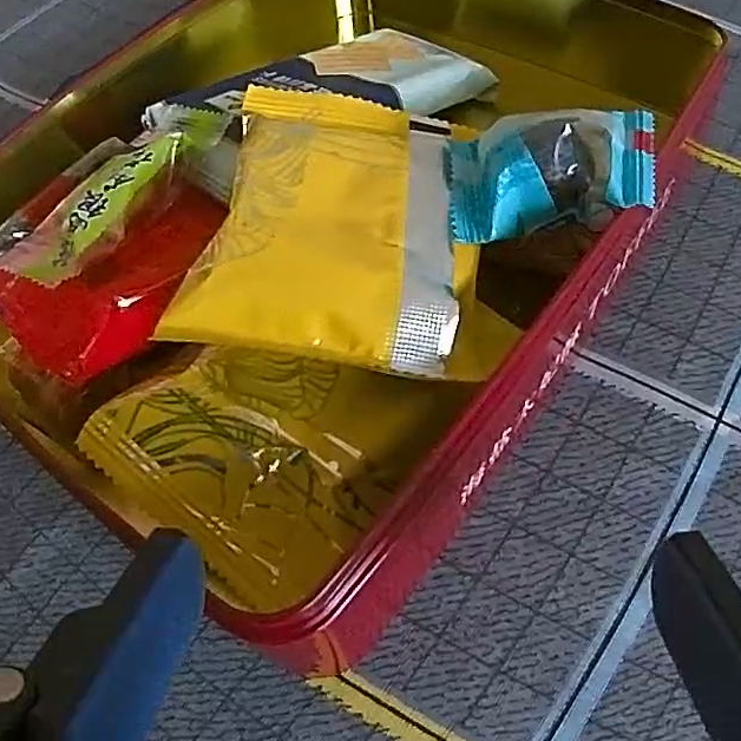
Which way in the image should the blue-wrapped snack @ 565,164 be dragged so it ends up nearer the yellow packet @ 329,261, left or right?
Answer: left
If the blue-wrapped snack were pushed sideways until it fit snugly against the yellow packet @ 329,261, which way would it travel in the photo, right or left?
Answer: left
